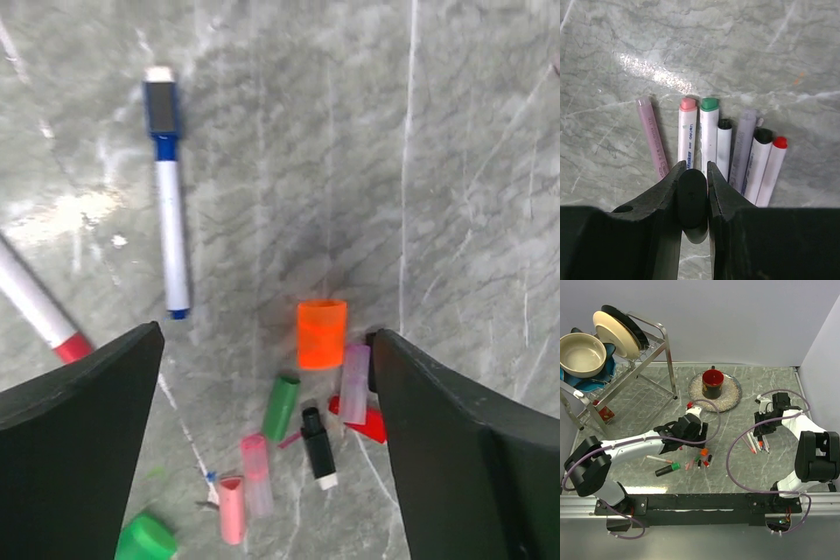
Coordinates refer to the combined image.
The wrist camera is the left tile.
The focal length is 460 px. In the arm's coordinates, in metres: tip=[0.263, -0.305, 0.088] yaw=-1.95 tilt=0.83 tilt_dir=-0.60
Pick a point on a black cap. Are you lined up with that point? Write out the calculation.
Black cap: at (319, 444)
Where the gripper would land if lowered straight down: (238, 307)
Offset right in the image: about 0.038 m
Offset up in the image: about -0.068 m
Image right, in the arm's axes = (cos(yaw), sin(yaw)) = (cos(-1.95), sin(-1.95)) = (-0.370, -0.929)
Image up, in the arm's axes = (-sin(yaw), cos(yaw)) = (0.929, -0.370)
Move = offset right * image right + offset up * image up = 0.038 * (-0.370, -0.929) + (-0.068) * (0.929, -0.370) = (-0.077, -0.010) m
New position = tip + move = (0.263, -0.305) + (-0.077, -0.010) = (0.186, -0.315) m
Distance to move = sqrt((-0.077)^2 + (-0.010)^2) = 0.078 m
Lined up (within 0.02 m)? 0.078 >= 0.02, so no
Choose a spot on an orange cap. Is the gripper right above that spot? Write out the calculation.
Orange cap: at (322, 334)
Where the gripper would land if lowered straight down: (238, 307)
Offset right in the image: about 0.037 m
Offset up in the image: about -0.012 m
Image right, in the arm's axes = (cos(yaw), sin(yaw)) = (cos(-1.95), sin(-1.95)) = (-0.370, -0.929)
Image up, in the arm's axes = (-sin(yaw), cos(yaw)) = (0.929, -0.370)
Move = offset right * image right + offset up * image up = 0.037 * (-0.370, -0.929) + (-0.012) * (0.929, -0.370) = (-0.025, -0.030) m
New position = tip + move = (0.263, -0.305) + (-0.025, -0.030) = (0.238, -0.335) m
Distance to move = sqrt((-0.025)^2 + (-0.030)^2) = 0.039 m
Lined up (within 0.02 m)? 0.039 >= 0.02, so no
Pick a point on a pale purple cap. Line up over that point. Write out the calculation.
Pale purple cap: at (356, 383)
Where the gripper would land if lowered straight down: (238, 307)
Offset right in the image: about 0.056 m
Offset up in the image: about -0.037 m
Image right, in the arm's axes = (cos(yaw), sin(yaw)) = (cos(-1.95), sin(-1.95)) = (-0.370, -0.929)
Image up, in the arm's axes = (-sin(yaw), cos(yaw)) = (0.929, -0.370)
Move = offset right * image right + offset up * image up = 0.056 * (-0.370, -0.929) + (-0.037) * (0.929, -0.370) = (-0.055, -0.038) m
New position = tip + move = (0.263, -0.305) + (-0.055, -0.038) = (0.208, -0.343) m
Distance to move = sqrt((-0.055)^2 + (-0.038)^2) = 0.067 m
Lined up to begin with (within 0.02 m)? 0.067 >= 0.02, so no
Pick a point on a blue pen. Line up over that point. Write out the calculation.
Blue pen: at (164, 193)
Where the gripper would land if lowered straight down: (238, 307)
Offset right in the image: about -0.034 m
Offset up in the image: about 0.052 m
Image right, in the arm's axes = (cos(yaw), sin(yaw)) = (cos(-1.95), sin(-1.95)) = (-0.370, -0.929)
Image up, in the arm's axes = (-sin(yaw), cos(yaw)) = (0.929, -0.370)
Move = offset right * image right + offset up * image up = -0.034 * (-0.370, -0.929) + 0.052 * (0.929, -0.370) = (0.061, 0.012) m
New position = tip + move = (0.263, -0.305) + (0.061, 0.012) = (0.324, -0.293) m
Distance to move = sqrt(0.061^2 + 0.012^2) = 0.062 m
Lined up to begin with (within 0.02 m)? 0.062 >= 0.02, so no
